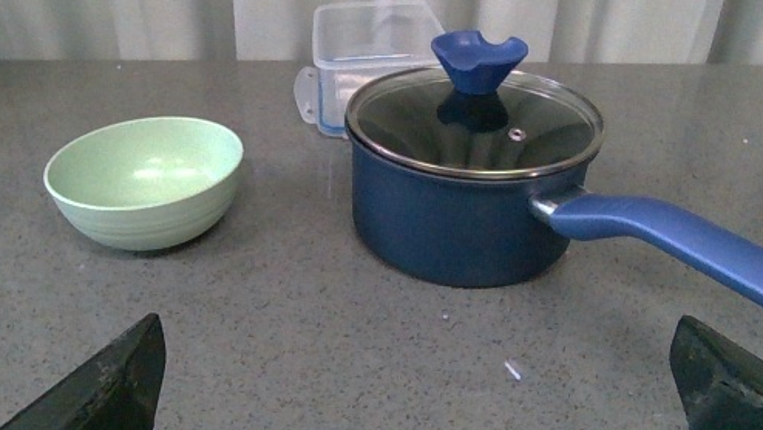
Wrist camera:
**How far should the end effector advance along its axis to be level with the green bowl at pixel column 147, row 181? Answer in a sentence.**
The remaining forward travel before the fingers are even with the green bowl at pixel column 147, row 181 is 35.1 cm.

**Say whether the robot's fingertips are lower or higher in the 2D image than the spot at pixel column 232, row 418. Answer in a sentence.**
The robot's fingertips are higher in the 2D image.

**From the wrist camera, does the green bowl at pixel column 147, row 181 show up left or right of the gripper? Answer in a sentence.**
The green bowl at pixel column 147, row 181 lies to the gripper's left.

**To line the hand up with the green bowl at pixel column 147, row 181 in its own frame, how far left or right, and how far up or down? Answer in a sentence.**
To center the green bowl at pixel column 147, row 181 on the tool axis, the gripper moves 17.5 cm left and 16.7 cm down.

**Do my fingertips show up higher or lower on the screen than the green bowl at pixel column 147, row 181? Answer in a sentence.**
In the camera image, the fingertips appear lower than the green bowl at pixel column 147, row 181.

